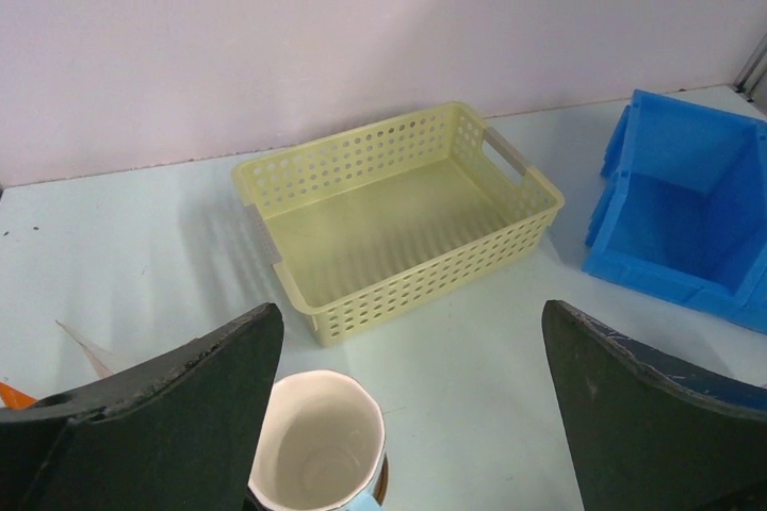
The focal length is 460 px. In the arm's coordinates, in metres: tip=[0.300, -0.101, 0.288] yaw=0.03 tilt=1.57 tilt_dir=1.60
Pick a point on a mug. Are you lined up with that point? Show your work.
Mug: at (320, 451)
Where the gripper would land if lowered straight down: (399, 506)
Error right in the image: about -0.053 m
Error up in the image: about 0.010 m
Image right, in the arm's axes = (cos(yaw), sin(yaw)) = (cos(0.03), sin(0.03)) = (1.000, 0.030)
Image up, in the arm's axes = (-sin(yaw), cos(yaw)) = (-0.030, 1.000)
Move = error right * image right + error up * image up = -0.053 * (1.000, 0.030) + 0.010 * (-0.030, 1.000) = (-0.053, 0.008) m
Target = tip + move = (0.300, -0.101) + (-0.053, 0.008) = (0.247, -0.093) m
Length of the move = sqrt((-0.053)^2 + 0.008^2) = 0.054 m
Lined up (within 0.02 m)? 0.054 >= 0.02, so no
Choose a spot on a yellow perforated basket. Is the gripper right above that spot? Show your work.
Yellow perforated basket: at (394, 215)
Where the gripper would land if lowered straight down: (399, 506)
Error right in the image: about -0.012 m
Error up in the image: about 0.319 m
Image right, in the arm's axes = (cos(yaw), sin(yaw)) = (cos(0.03), sin(0.03)) = (1.000, 0.030)
Image up, in the arm's axes = (-sin(yaw), cos(yaw)) = (-0.030, 1.000)
Move = error right * image right + error up * image up = -0.012 * (1.000, 0.030) + 0.319 * (-0.030, 1.000) = (-0.022, 0.319) m
Target = tip + move = (0.300, -0.101) + (-0.022, 0.319) = (0.278, 0.218) m
Length of the move = sqrt((-0.022)^2 + 0.319^2) = 0.320 m
Lined up (within 0.02 m)? 0.320 >= 0.02, so no
